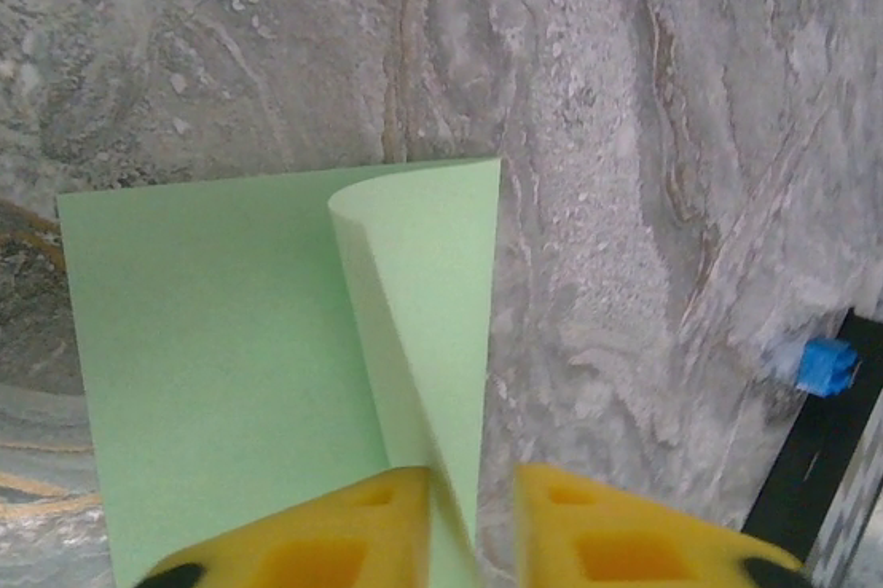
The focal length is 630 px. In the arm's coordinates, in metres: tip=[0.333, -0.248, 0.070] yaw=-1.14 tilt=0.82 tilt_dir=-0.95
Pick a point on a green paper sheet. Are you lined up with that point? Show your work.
Green paper sheet: pixel (284, 329)
Spot straight below the gripper: (286, 384)
Offset right in the picture: about 0.001 m
Offset up in the picture: about 0.013 m
Picture right, in the arm's axes = (cos(yaw), sin(yaw)) = (cos(-1.14), sin(-1.14)) = (0.418, -0.909)
Picture up, in the arm's axes = (-sin(yaw), cos(yaw)) = (0.909, 0.418)
Move = offset right * picture right + offset up * picture up = 0.001 * (0.418, -0.909) + 0.013 * (0.909, 0.418) = (0.012, 0.005) m
Target = tip + move = (0.333, -0.248) + (0.012, 0.005) = (0.345, -0.243) m
Distance to move = sqrt(0.012^2 + 0.005^2) = 0.013 m
Lined up (within 0.02 m)? 0.013 < 0.02, so yes
